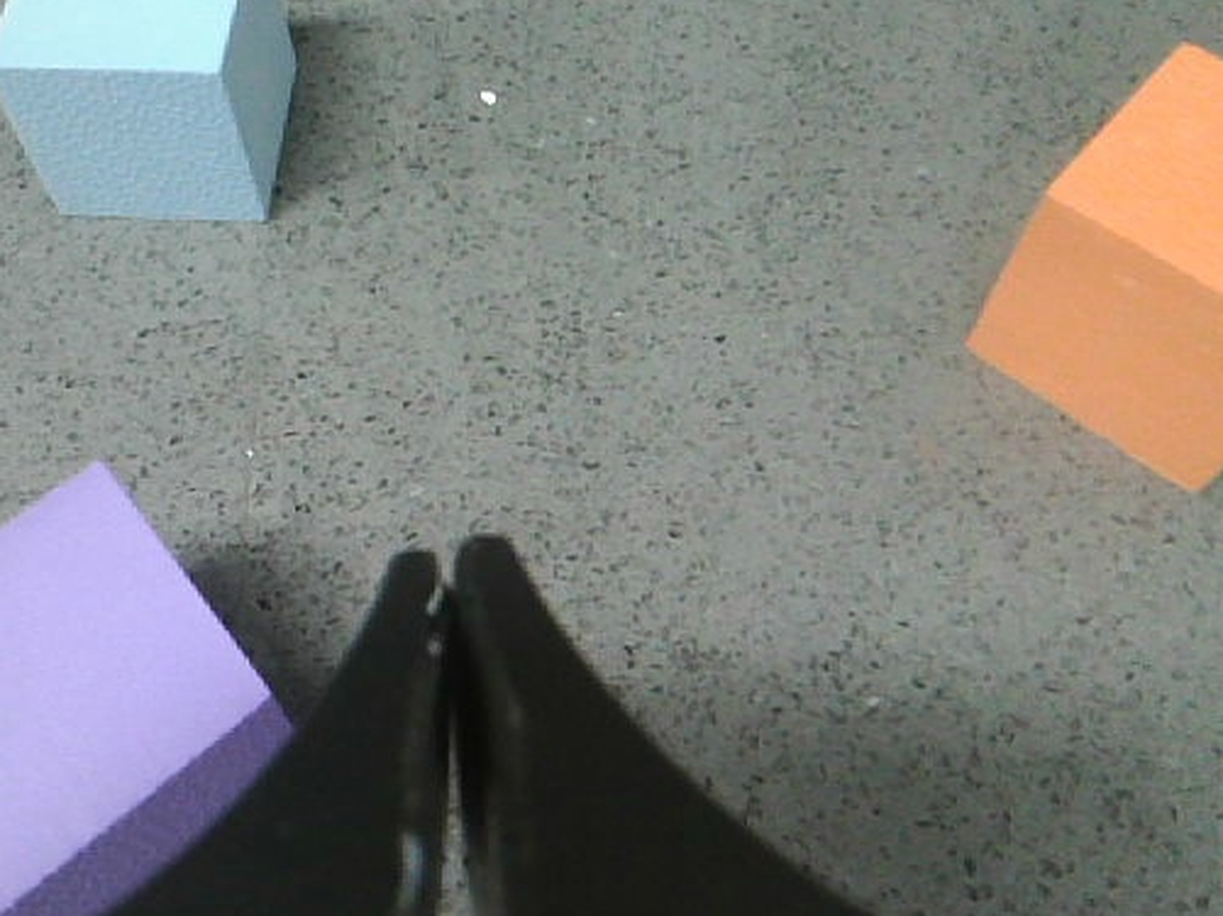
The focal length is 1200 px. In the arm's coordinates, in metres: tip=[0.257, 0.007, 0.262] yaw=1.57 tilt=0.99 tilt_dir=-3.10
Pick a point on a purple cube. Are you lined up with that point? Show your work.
Purple cube: at (50, 714)
Where the gripper would land if lowered straight down: below the picture
Offset right in the picture: about -0.078 m
Offset up in the picture: about 0.024 m
Picture right, in the arm's axes = (cos(yaw), sin(yaw)) = (cos(1.57), sin(1.57)) = (0.001, 1.000)
Picture up, in the arm's axes = (-sin(yaw), cos(yaw)) = (-1.000, 0.001)
Move = offset right * picture right + offset up * picture up = -0.078 * (0.001, 1.000) + 0.024 * (-1.000, 0.001) = (-0.024, -0.078) m
New position = tip + move = (0.257, 0.007) + (-0.024, -0.078) = (0.233, -0.071) m
Length of the move = sqrt((-0.024)^2 + (-0.078)^2) = 0.082 m
Lined up (within 0.02 m)? 0.082 >= 0.02, so no
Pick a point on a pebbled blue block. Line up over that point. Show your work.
Pebbled blue block: at (142, 67)
Where the gripper would land if lowered straight down: below the picture
Offset right in the picture: about -0.081 m
Offset up in the picture: about 0.179 m
Picture right, in the arm's axes = (cos(yaw), sin(yaw)) = (cos(1.57), sin(1.57)) = (0.001, 1.000)
Picture up, in the arm's axes = (-sin(yaw), cos(yaw)) = (-1.000, 0.001)
Move = offset right * picture right + offset up * picture up = -0.081 * (0.001, 1.000) + 0.179 * (-1.000, 0.001) = (-0.179, -0.081) m
New position = tip + move = (0.257, 0.007) + (-0.179, -0.081) = (0.078, -0.074) m
Length of the move = sqrt((-0.179)^2 + (-0.081)^2) = 0.196 m
Lined up before moving (within 0.02 m)? 0.196 >= 0.02, so no
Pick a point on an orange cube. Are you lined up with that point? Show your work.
Orange cube: at (1109, 306)
Where the gripper would land if lowered straight down: below the picture
Offset right in the picture: about 0.132 m
Offset up in the picture: about 0.109 m
Picture right, in the arm's axes = (cos(yaw), sin(yaw)) = (cos(1.57), sin(1.57)) = (0.001, 1.000)
Picture up, in the arm's axes = (-sin(yaw), cos(yaw)) = (-1.000, 0.001)
Move = offset right * picture right + offset up * picture up = 0.132 * (0.001, 1.000) + 0.109 * (-1.000, 0.001) = (-0.109, 0.132) m
New position = tip + move = (0.257, 0.007) + (-0.109, 0.132) = (0.148, 0.139) m
Length of the move = sqrt((-0.109)^2 + 0.132^2) = 0.171 m
Lined up (within 0.02 m)? 0.171 >= 0.02, so no
